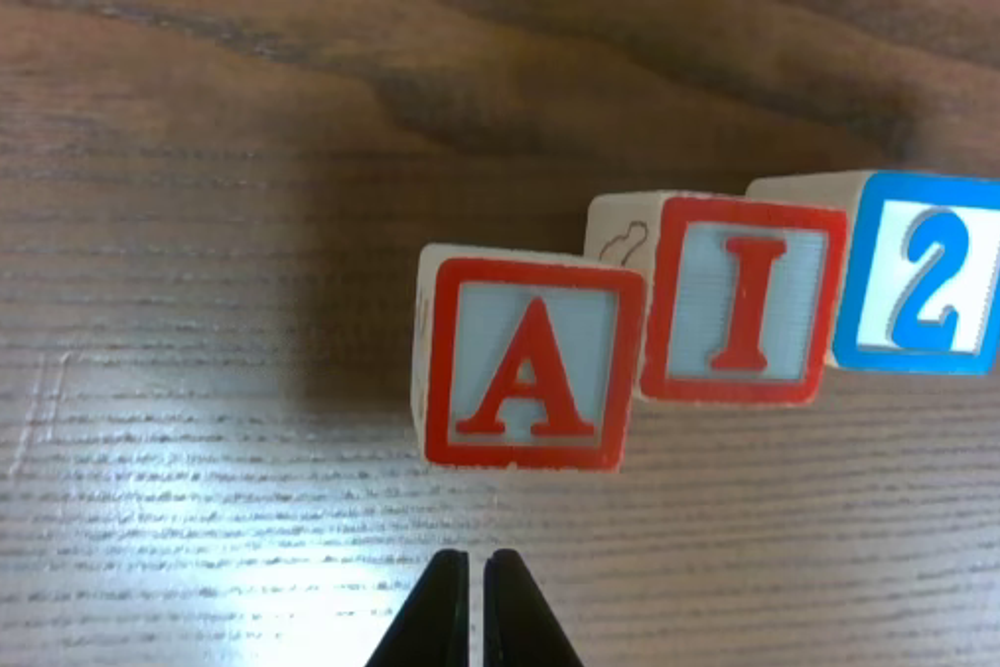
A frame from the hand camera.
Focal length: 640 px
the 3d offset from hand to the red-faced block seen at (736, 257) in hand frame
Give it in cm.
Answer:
3.8 centimeters right; 4.5 centimeters up; 1.6 centimeters forward
